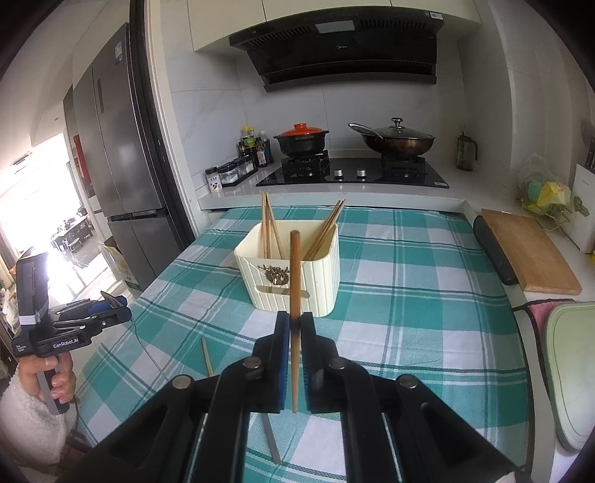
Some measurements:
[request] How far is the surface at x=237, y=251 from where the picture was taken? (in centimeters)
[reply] I'd say 38 centimeters.
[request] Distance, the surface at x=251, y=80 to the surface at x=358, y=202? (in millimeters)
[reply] About 1016 millimeters, straight-line.
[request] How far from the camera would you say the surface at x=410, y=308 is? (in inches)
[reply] The depth is 14 inches.
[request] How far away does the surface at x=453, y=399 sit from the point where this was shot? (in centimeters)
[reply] The camera is 21 centimeters from the surface at x=453, y=399.
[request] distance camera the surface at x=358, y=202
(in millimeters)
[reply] Roughly 708 millimeters.
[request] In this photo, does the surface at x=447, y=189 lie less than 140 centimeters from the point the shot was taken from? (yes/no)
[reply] yes
